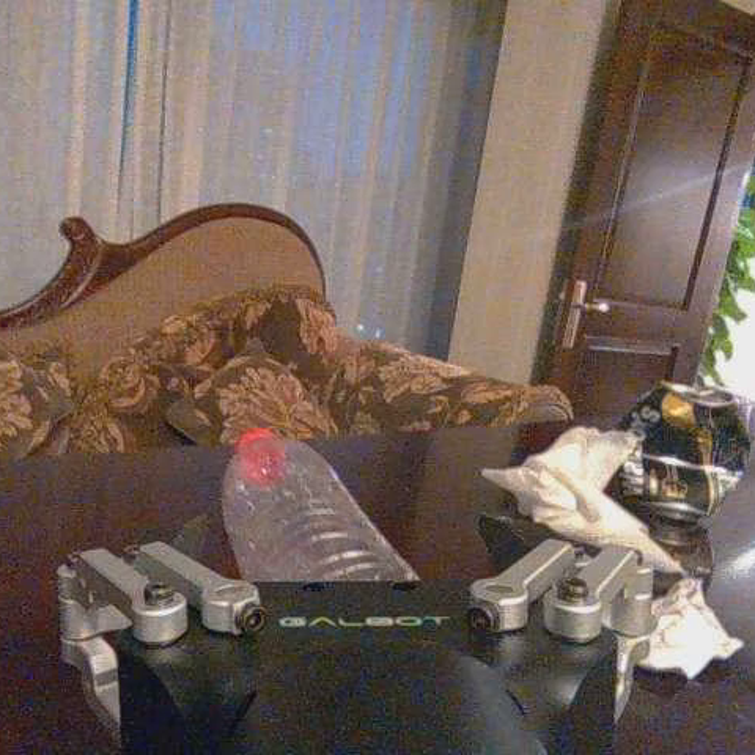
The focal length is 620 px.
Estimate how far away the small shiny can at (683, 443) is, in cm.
48.5
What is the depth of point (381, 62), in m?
2.781
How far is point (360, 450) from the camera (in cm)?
55.9
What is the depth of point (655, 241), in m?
2.324
